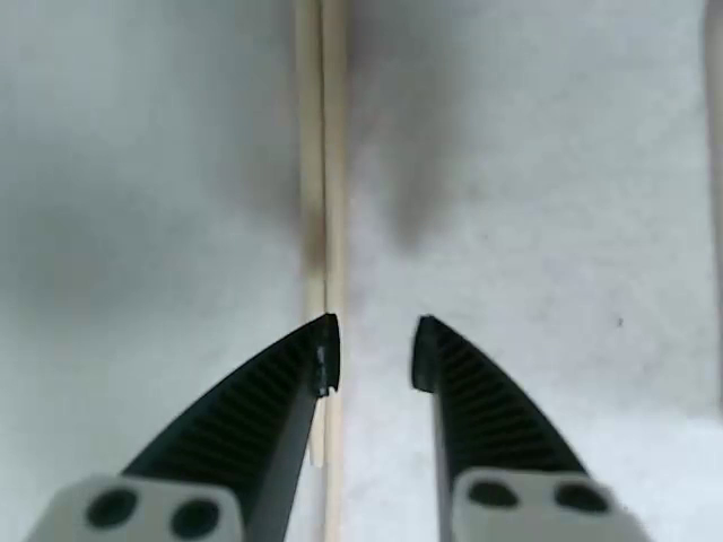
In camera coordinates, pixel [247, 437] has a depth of 9 centimetres.
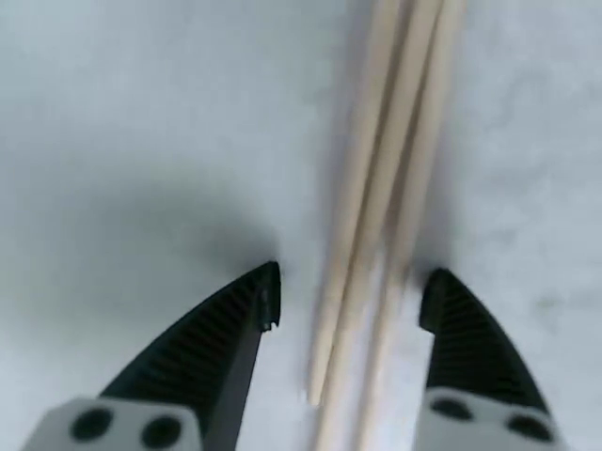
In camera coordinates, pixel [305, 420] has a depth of 14 centimetres.
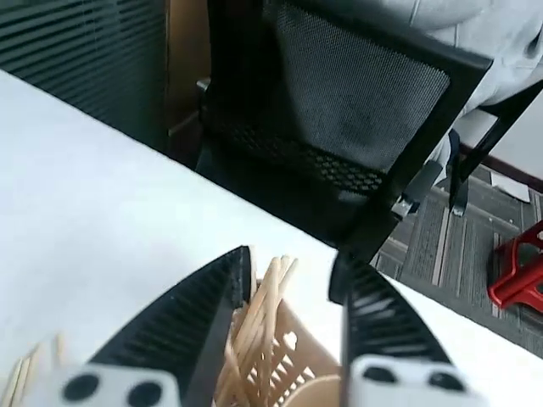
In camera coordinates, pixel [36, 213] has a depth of 42 centimetres.
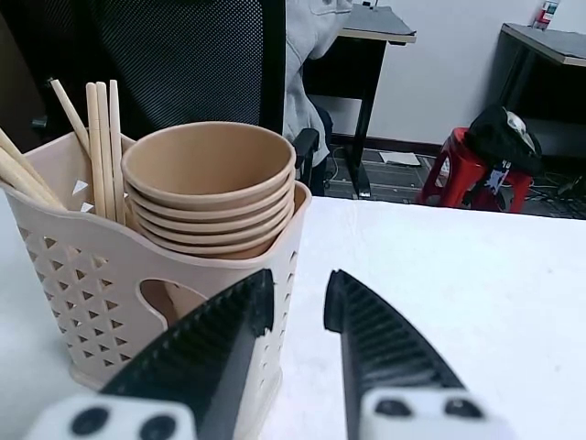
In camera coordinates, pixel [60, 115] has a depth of 79 centimetres.
